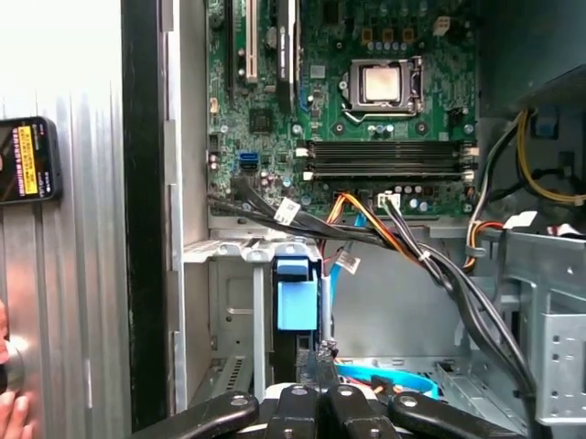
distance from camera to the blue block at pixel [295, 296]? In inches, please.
roughly 7.7 in
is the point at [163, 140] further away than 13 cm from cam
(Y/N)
Y
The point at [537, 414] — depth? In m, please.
roughly 0.197 m
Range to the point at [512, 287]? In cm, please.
roughly 34.1 cm
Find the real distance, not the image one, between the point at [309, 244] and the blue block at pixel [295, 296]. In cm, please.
roughly 8.3 cm
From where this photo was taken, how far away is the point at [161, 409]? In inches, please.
roughly 7.1 in
